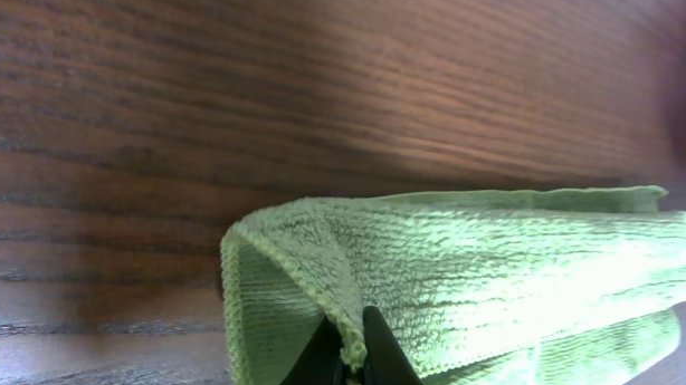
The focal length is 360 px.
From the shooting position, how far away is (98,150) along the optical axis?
0.101 meters

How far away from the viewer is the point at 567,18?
212 mm

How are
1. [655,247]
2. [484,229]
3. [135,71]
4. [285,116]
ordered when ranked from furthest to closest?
[655,247], [484,229], [285,116], [135,71]

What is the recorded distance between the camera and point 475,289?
0.150m

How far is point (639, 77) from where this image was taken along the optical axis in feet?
0.850

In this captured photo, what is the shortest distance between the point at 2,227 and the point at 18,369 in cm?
3.7

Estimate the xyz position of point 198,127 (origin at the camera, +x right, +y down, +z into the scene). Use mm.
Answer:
(-45, -20, 113)

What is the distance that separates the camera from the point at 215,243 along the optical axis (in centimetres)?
11.6

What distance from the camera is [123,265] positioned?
10.3 cm

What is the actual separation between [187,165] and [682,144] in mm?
386

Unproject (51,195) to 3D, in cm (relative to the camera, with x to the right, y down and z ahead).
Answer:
(-7.6, 0.1, 9.6)

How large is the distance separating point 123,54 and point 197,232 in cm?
5.5

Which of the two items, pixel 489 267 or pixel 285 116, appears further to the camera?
pixel 489 267

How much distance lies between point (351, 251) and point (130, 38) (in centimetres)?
9.4

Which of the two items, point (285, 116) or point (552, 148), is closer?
point (285, 116)

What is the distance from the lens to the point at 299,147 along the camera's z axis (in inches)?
5.10

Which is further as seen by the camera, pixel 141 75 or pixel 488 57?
pixel 488 57

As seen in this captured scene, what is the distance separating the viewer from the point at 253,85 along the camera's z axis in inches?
4.77

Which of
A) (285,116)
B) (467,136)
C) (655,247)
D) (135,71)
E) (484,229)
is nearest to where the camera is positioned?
(135,71)

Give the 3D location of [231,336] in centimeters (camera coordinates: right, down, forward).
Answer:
(-3.4, 4.4, 11.0)

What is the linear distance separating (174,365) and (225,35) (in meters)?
0.104

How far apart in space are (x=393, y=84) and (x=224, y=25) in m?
0.068

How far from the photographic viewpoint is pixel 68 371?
0.097 metres
